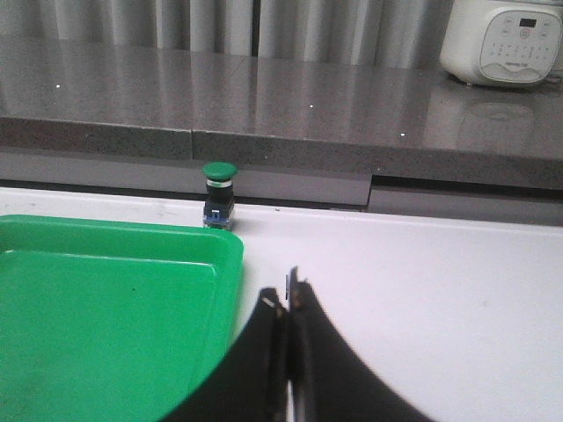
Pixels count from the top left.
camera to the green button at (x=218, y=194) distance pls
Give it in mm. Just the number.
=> 467
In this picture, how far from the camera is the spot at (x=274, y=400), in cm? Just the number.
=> 6.7
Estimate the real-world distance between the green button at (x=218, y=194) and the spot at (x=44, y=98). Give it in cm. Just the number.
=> 30.3
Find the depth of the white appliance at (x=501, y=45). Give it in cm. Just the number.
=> 83.3
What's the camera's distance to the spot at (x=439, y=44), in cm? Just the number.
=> 109.8
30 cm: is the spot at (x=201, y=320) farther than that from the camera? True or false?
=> true
